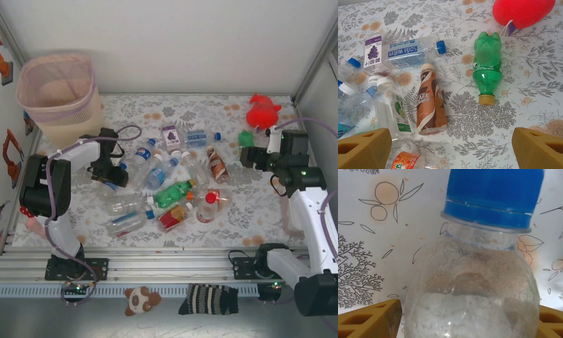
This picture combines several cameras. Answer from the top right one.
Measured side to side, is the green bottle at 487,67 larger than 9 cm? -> No.
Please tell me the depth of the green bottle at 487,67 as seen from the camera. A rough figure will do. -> 0.27 m from the camera.
